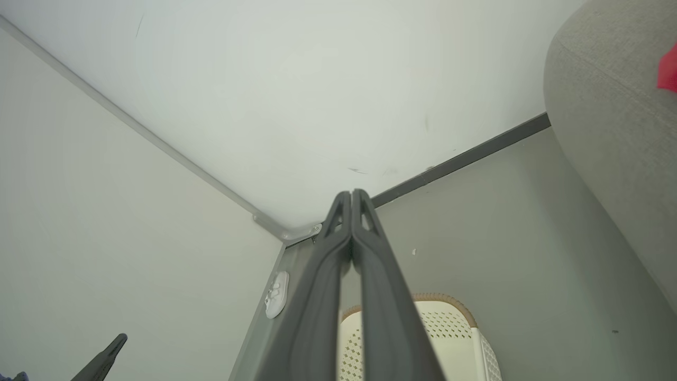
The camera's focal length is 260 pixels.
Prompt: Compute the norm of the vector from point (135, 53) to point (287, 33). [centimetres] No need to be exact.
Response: about 40 cm

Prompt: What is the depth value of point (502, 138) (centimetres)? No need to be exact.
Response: about 66 cm

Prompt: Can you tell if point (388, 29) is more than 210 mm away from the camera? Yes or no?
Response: yes

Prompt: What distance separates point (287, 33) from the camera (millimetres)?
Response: about 557 mm

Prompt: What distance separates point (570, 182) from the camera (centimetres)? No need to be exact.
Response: about 50 cm

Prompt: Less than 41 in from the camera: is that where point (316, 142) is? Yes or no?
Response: yes

